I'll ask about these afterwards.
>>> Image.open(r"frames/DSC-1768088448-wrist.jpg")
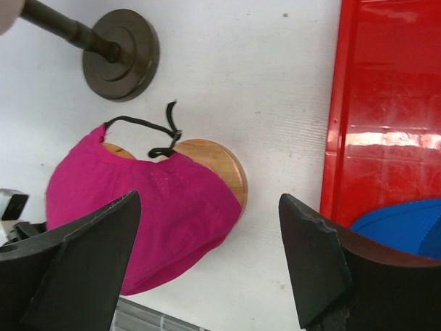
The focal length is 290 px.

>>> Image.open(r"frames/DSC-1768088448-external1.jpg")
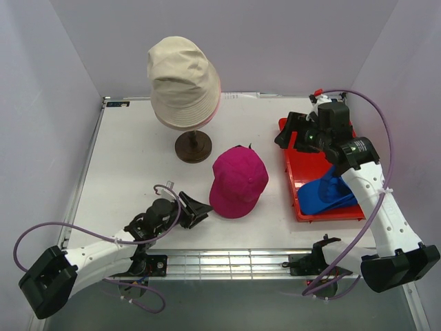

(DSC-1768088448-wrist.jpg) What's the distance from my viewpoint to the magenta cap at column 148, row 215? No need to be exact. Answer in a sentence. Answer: As far as I can tell, the magenta cap at column 148, row 215 is 9 inches from the camera.
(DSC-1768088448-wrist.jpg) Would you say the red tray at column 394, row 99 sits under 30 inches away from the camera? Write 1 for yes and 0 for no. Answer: 1
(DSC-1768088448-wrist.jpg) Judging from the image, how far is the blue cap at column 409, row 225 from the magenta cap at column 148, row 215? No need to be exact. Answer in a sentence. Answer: The blue cap at column 409, row 225 and the magenta cap at column 148, row 215 sit about 12 inches from each other.
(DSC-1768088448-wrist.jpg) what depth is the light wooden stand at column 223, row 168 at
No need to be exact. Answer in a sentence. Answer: As far as I can tell, the light wooden stand at column 223, row 168 is 16 inches from the camera.
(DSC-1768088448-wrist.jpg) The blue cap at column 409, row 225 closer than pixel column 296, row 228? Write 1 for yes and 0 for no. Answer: 0
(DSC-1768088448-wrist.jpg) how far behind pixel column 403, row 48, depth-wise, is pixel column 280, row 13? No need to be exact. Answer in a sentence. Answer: The offset in depth of pixel column 280, row 13 relative to pixel column 403, row 48 is 2 inches.
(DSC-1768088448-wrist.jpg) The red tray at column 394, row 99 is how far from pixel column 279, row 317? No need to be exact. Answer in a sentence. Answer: Measured point to point, pixel column 279, row 317 and the red tray at column 394, row 99 are 13 inches apart.
